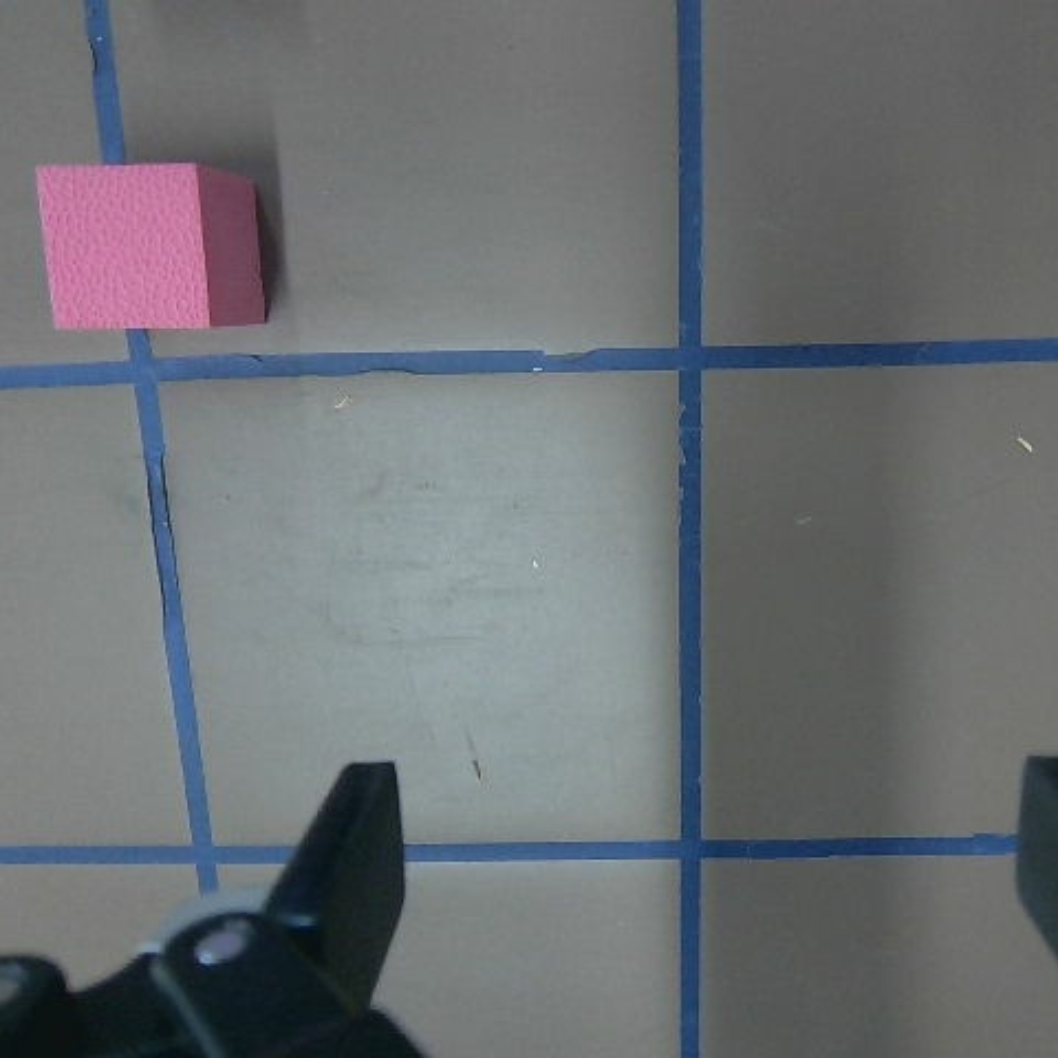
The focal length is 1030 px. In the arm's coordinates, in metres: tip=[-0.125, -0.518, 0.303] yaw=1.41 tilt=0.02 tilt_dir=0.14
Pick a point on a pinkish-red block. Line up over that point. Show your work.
Pinkish-red block: pixel (148, 243)
Spot straight below the gripper: (672, 459)
Error right in the image ≈ -0.193 m
Error up in the image ≈ 0.093 m
Image right, in the arm's axes = (cos(yaw), sin(yaw)) = (cos(1.41), sin(1.41)) = (0.160, 0.987)
Image up, in the arm's axes = (-sin(yaw), cos(yaw)) = (-0.987, 0.160)
Move = error right · image right + error up · image up = -0.193 · (0.160, 0.987) + 0.093 · (-0.987, 0.160) = (-0.123, -0.176) m
New position = tip + move = (-0.125, -0.518) + (-0.123, -0.176) = (-0.248, -0.694) m
Length of the move = √((-0.123)² + (-0.176)²) = 0.215 m
Already lined up (within 0.02 m)? 0.215 ≥ 0.02, so no
